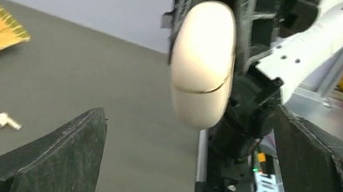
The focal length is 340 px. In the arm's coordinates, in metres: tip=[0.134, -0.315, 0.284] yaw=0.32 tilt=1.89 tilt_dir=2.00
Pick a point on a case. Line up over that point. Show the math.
Case: at (203, 65)
Going straight down, the gripper lands at: (187, 115)
Error right in the picture ≈ -0.004 m
Error up in the picture ≈ -0.012 m, ignoring height (the point only appears above the landing spot because of the viewpoint)
Picture right, in the arm's axes = (cos(yaw), sin(yaw)) = (cos(0.32), sin(0.32)) = (0.949, 0.315)
Picture up, in the arm's axes = (-sin(yaw), cos(yaw)) = (-0.315, 0.949)
Move = error right · picture right + error up · picture up = -0.004 · (0.949, 0.315) + (-0.012) · (-0.315, 0.949) = (0.000, -0.013) m
New position = tip + move = (0.134, -0.315) + (0.000, -0.013) = (0.134, -0.328) m
Length of the move = √(0.000² + (-0.013)²) = 0.013 m
Lined up to begin with (within 0.02 m)? 0.013 < 0.02, so yes
